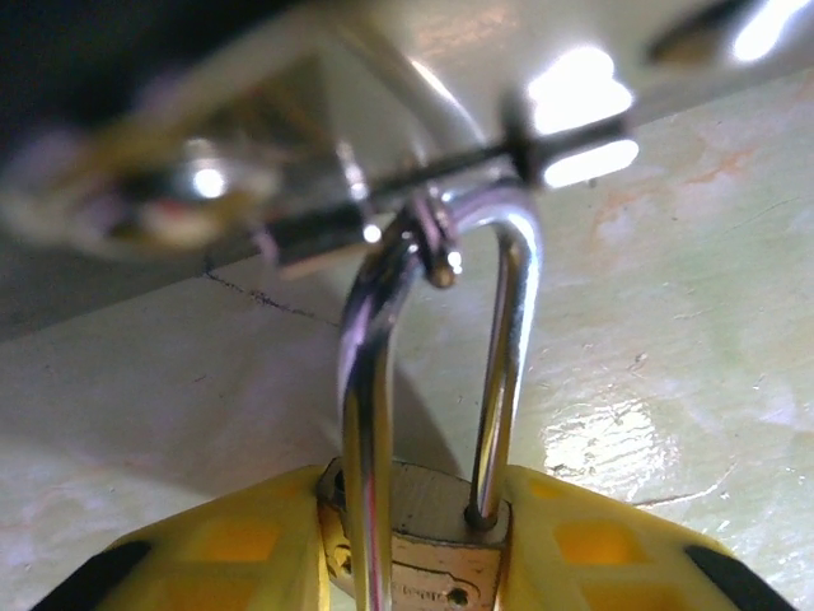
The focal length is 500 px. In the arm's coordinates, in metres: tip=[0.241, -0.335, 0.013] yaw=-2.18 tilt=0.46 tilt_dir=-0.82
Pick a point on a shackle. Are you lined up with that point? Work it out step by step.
Shackle: pixel (363, 401)
Going straight down, the gripper lands at: (412, 461)
Gap right in the image ≈ -0.010 m
Gap up in the image ≈ 0.020 m
Image right, in the arm's axes = (cos(yaw), sin(yaw)) = (cos(-2.18), sin(-2.18)) = (-0.572, -0.820)
Image up, in the arm's axes = (-sin(yaw), cos(yaw)) = (0.820, -0.572)
Move = gap right × image right + gap up × image up = -0.010 × (-0.572, -0.820) + 0.020 × (0.820, -0.572) = (0.022, -0.003) m
Target = tip + move = (0.241, -0.335) + (0.022, -0.003) = (0.263, -0.338) m
Distance to move = √(0.022² + (-0.003)²) = 0.022 m
Lined up (within 0.02 m)? 0.022 ≥ 0.02, so no
